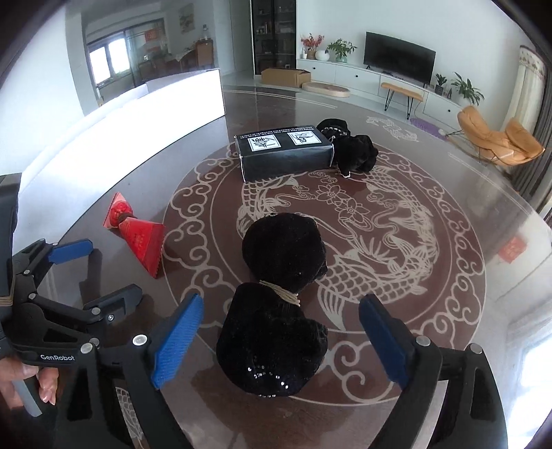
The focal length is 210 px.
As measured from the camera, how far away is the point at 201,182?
0.758 feet

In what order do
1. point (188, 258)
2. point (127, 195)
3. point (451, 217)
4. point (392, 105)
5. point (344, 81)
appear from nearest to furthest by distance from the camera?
1. point (188, 258)
2. point (451, 217)
3. point (127, 195)
4. point (392, 105)
5. point (344, 81)

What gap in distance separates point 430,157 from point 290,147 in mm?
260

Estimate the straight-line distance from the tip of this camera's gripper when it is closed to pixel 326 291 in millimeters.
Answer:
39

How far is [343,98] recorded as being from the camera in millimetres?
1985

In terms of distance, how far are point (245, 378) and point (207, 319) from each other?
60 mm

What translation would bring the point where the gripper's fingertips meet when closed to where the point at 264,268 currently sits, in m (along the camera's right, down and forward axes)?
(-0.011, -0.018, -0.001)

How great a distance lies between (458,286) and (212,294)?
217mm

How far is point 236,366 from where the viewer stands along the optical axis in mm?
93

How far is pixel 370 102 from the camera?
1.984m

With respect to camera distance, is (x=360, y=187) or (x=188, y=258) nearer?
(x=188, y=258)

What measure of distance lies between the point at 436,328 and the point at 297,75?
2.897 meters

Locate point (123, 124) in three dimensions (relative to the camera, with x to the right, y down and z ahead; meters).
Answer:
(-0.230, -0.166, 0.216)

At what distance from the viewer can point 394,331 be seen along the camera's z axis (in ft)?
0.235

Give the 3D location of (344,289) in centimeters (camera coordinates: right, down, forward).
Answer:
(4.8, 3.9, 15.0)

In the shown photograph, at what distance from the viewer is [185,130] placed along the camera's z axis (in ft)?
1.033

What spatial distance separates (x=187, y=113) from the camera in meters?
0.301

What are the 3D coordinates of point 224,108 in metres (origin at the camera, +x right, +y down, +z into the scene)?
(-0.112, -0.258, 0.358)

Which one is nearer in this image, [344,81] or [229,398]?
[229,398]

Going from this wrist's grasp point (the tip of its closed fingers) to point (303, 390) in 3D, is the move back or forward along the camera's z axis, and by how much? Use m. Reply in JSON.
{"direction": "back", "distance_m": 0.021}

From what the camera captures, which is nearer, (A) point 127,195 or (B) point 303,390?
(B) point 303,390

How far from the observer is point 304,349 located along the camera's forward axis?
0.308ft

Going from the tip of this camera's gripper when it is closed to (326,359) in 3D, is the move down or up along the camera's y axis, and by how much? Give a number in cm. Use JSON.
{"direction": "down", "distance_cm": 4.3}

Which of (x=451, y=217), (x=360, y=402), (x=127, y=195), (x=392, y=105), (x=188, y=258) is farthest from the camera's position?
(x=392, y=105)

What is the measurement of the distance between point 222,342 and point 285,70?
3006mm

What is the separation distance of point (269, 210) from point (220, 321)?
11.0 centimetres

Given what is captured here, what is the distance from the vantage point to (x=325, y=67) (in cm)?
209.7
